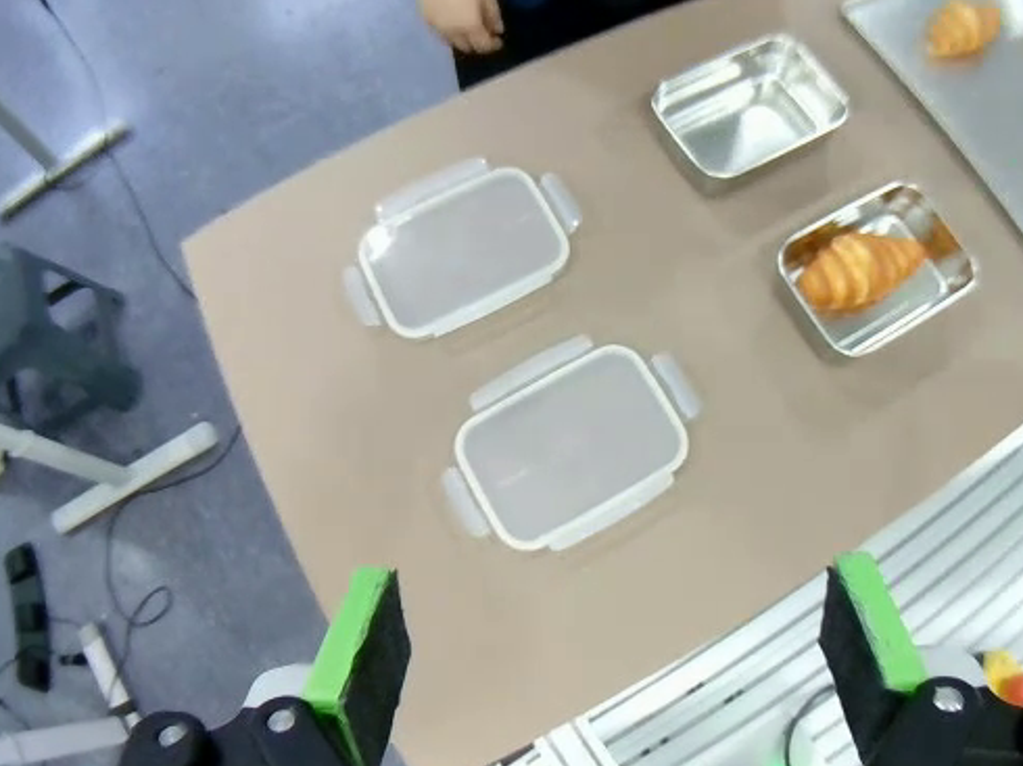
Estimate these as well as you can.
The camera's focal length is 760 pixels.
In image terms, the vertical direction the tray at 756,103 must move to reach the bread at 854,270 is down.
For the bread to be centred across the width of the image, it must move to the left.
